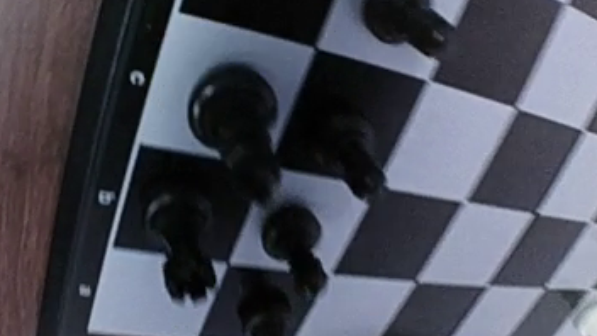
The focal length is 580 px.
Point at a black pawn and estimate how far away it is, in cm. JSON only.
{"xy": [290, 231], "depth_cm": 14.2}
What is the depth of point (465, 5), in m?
0.126
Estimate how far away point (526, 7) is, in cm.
12.9
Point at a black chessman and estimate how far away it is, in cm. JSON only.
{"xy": [265, 304], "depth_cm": 16.0}
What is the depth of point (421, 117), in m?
0.139
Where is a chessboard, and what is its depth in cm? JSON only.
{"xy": [358, 7], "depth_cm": 12.1}
